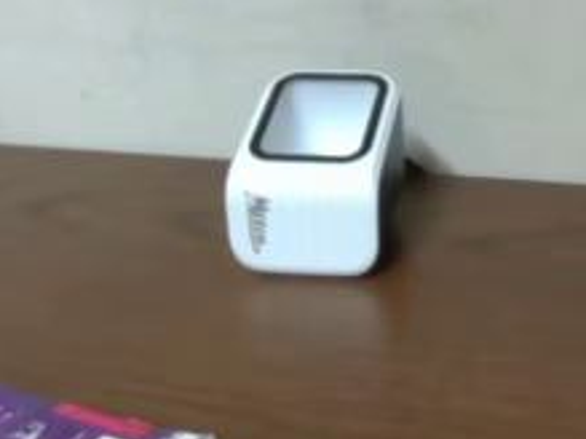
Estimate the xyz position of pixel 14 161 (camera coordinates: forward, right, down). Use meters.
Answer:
(0.735, -0.204, -0.041)

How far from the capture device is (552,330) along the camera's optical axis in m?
0.43

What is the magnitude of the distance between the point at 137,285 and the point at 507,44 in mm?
276

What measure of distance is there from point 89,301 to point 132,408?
0.372 ft

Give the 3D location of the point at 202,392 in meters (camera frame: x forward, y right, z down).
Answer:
(0.423, -0.041, 0.082)

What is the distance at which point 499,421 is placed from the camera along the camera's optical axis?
0.37 metres

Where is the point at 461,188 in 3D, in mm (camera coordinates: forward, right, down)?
(604, 118, -22)

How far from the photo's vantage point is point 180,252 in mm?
559

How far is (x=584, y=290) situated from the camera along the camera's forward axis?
460 mm

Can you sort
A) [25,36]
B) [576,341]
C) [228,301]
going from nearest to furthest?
[576,341]
[228,301]
[25,36]

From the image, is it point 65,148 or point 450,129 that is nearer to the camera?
point 450,129

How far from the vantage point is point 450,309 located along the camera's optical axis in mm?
461

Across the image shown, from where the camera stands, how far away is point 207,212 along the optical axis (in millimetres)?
609

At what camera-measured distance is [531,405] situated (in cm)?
37.6

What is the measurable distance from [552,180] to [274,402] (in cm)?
28.8

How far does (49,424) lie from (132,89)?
0.42m

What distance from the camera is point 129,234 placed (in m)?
0.59

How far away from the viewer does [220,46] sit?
653 mm

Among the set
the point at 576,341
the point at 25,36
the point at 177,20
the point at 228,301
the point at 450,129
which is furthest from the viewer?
the point at 25,36

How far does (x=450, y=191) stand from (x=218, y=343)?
219 mm

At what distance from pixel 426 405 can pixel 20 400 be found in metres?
0.17

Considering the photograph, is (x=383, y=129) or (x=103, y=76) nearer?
(x=383, y=129)

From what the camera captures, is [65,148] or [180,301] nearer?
[180,301]
